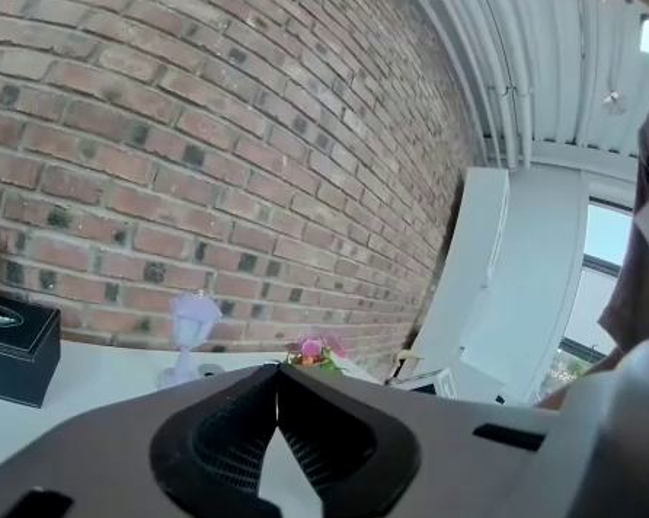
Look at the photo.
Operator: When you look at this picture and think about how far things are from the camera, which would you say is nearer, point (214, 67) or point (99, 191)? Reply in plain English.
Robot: Closer: point (99, 191)
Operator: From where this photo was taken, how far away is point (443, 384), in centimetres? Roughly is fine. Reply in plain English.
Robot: The camera is 22 centimeters from point (443, 384).
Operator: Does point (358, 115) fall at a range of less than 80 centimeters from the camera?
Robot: yes
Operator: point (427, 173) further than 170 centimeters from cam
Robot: no
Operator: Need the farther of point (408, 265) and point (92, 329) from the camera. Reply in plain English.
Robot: Point (408, 265) is the farther one.
